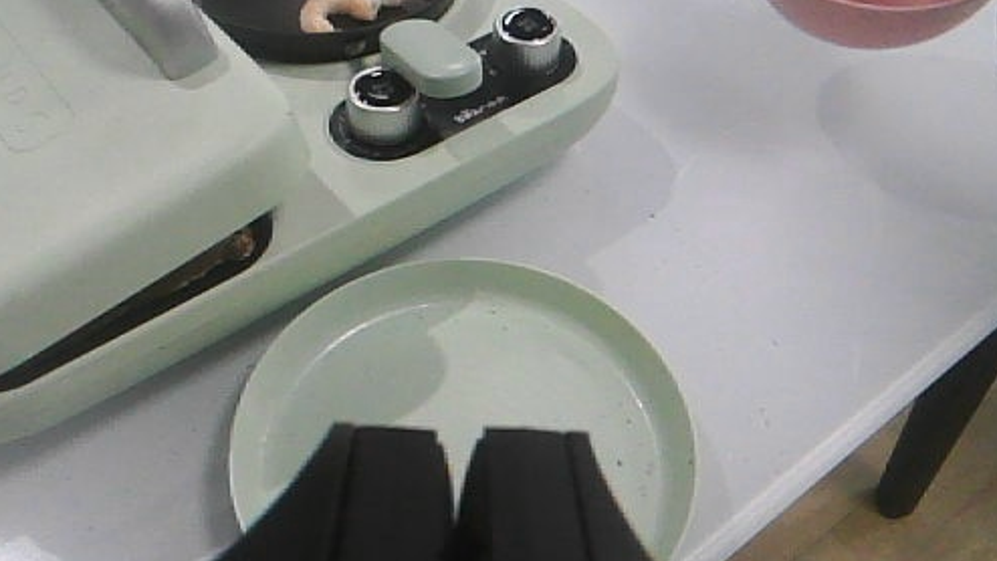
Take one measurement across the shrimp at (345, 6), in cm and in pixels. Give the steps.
Actual size ≈ 4.2 cm
Opposite edges: (301, 11), (382, 3)
Apparent size = sqrt((382 - 301)^2 + (11 - 3)^2) = 81 px
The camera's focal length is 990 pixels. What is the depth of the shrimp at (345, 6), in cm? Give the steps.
Depth = focal length * actual size / apparent size = 990 * 4.2 / 81 = 51.3 cm
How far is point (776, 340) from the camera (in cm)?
45.6
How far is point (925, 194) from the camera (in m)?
0.516
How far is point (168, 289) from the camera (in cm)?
38.3
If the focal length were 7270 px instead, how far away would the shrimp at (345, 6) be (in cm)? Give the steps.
Depth = focal length * actual size / apparent size = 7270 * 4.2 / 81 = 377.0 cm
